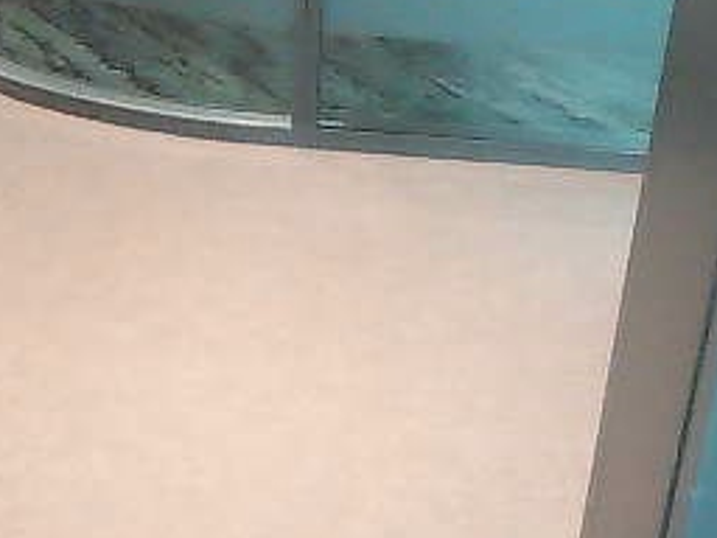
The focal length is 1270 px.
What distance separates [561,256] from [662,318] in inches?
70.70

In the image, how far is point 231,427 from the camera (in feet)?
5.170

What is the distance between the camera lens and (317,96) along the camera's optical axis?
2.550m

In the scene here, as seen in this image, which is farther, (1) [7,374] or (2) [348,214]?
(2) [348,214]

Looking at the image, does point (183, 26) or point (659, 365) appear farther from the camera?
point (183, 26)

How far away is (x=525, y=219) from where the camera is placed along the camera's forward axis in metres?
2.222

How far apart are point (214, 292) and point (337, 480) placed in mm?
486

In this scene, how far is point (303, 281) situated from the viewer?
1.941 meters

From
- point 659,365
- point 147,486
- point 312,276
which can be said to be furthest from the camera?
point 312,276

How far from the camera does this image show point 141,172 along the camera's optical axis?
2.255 m

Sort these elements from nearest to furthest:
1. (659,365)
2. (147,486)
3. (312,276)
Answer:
(659,365) < (147,486) < (312,276)

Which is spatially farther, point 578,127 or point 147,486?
point 578,127

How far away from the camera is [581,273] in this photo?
2051mm

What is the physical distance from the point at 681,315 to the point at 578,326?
159.3 cm

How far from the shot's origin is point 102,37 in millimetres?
2545

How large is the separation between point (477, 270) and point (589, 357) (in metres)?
0.289

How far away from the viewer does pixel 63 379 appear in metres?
1.646

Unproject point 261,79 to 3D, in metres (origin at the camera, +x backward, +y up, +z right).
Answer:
(-2.541, 0.369, -0.186)

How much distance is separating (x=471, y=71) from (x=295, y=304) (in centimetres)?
85.4

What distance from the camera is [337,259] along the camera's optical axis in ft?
6.634

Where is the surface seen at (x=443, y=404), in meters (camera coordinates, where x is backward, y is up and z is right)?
(-1.659, -0.178, 0.112)

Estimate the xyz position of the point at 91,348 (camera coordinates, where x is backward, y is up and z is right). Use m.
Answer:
(-1.715, -0.106, -0.348)

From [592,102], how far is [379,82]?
43.1 cm
